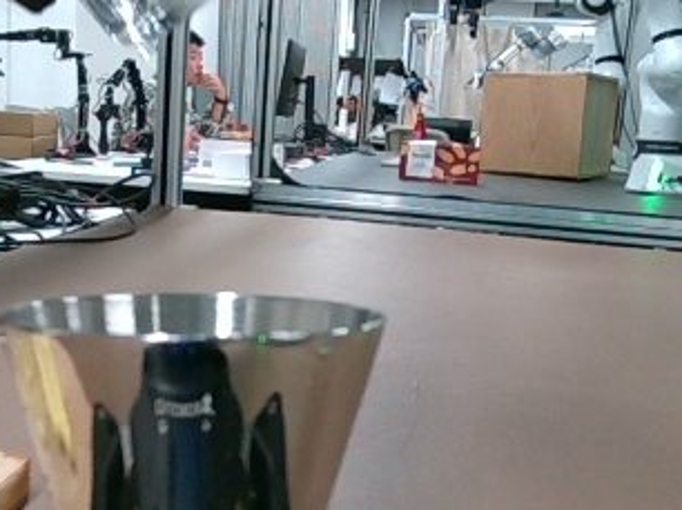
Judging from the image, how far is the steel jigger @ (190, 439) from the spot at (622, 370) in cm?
57.2
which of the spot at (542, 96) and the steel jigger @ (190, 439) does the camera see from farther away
spot at (542, 96)
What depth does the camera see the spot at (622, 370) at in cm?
62.3
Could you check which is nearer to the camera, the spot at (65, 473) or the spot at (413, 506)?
spot at (65, 473)
